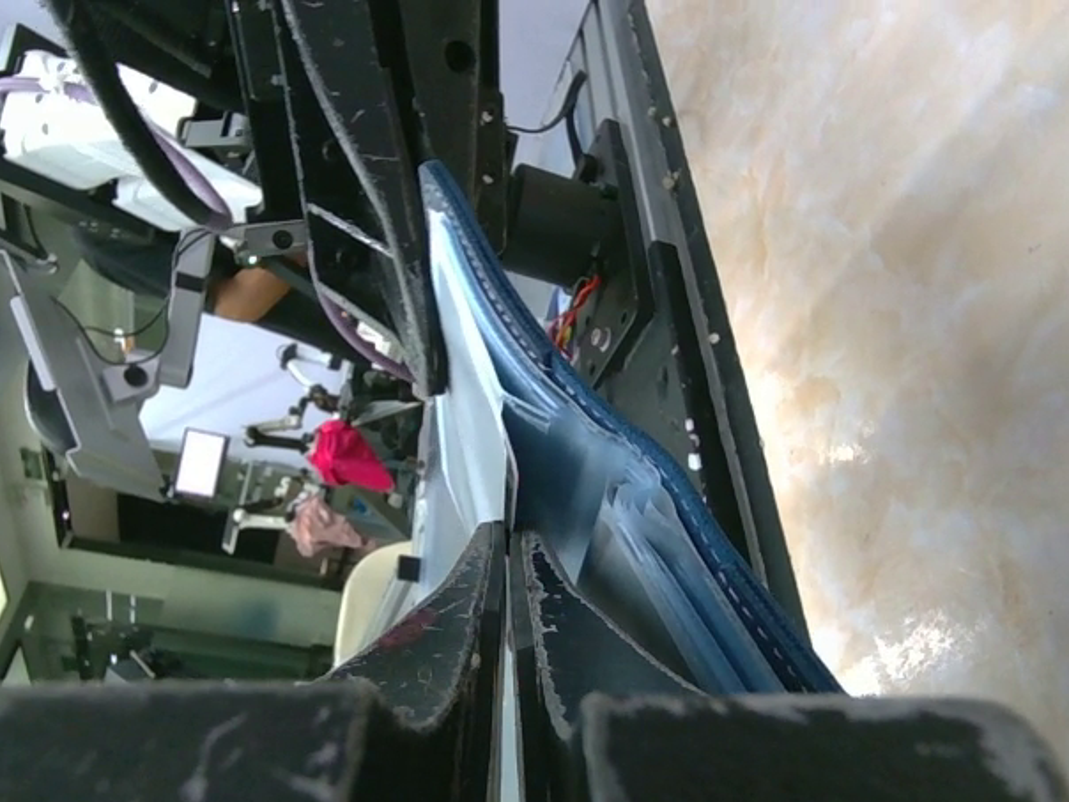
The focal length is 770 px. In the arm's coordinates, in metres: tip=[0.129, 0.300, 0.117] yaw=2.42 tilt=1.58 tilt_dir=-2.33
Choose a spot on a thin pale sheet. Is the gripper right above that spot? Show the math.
Thin pale sheet: pixel (468, 370)
Where the gripper would land: (947, 632)
Gap right in the picture: about 0.017 m (measured in the arm's xy plane; from this camera angle, the point appears left of the landing spot)
Gap up in the picture: about 0.024 m
Picture right, in the arm's axes = (cos(yaw), sin(yaw)) = (cos(2.42), sin(2.42)) = (-0.751, 0.661)
Picture up, in the arm's axes = (-sin(yaw), cos(yaw)) = (-0.661, -0.751)
Move = gap right * picture right + gap up * picture up = 0.017 * (-0.751, 0.661) + 0.024 * (-0.661, -0.751) = (-0.029, -0.007) m
Goal = tip + move = (0.129, 0.300) + (-0.029, -0.007) = (0.100, 0.293) m
Length of the move = sqrt((-0.029)^2 + (-0.007)^2) = 0.030 m
Lined up (within 0.02 m)? 0.030 >= 0.02, so no
